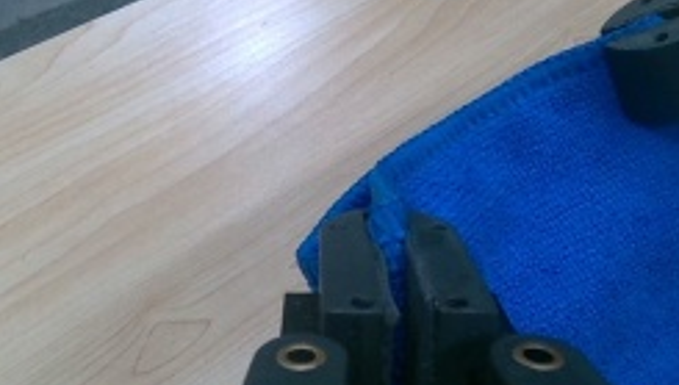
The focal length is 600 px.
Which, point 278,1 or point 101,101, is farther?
point 278,1

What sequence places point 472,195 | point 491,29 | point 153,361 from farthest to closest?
point 491,29 > point 153,361 > point 472,195

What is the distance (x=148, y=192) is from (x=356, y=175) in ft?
0.288

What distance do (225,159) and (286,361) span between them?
20.2cm

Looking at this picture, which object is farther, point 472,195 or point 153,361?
point 153,361

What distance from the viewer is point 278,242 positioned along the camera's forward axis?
236mm

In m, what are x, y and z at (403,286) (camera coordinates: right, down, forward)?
(0.010, 0.015, 0.095)

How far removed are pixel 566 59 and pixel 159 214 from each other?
0.167 m

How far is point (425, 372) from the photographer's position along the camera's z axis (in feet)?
0.259

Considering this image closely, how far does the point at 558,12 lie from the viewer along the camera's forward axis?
13.53 inches

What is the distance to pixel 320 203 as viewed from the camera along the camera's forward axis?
0.250 meters

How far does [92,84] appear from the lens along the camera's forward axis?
0.289 metres

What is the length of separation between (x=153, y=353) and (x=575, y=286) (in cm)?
14.3

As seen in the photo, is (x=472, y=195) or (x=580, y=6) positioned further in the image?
(x=580, y=6)

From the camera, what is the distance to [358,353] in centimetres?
7.7

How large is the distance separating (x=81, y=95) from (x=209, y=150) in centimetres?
7.3

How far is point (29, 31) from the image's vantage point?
1223mm

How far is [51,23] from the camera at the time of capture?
1.243 metres

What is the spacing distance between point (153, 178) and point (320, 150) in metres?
0.073

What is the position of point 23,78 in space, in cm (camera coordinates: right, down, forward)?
(-15.4, -5.5, 28.9)

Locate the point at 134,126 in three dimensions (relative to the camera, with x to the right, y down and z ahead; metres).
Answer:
(-0.094, -0.030, 0.273)

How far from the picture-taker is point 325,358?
0.069 meters

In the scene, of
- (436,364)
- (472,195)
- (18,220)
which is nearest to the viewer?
(436,364)
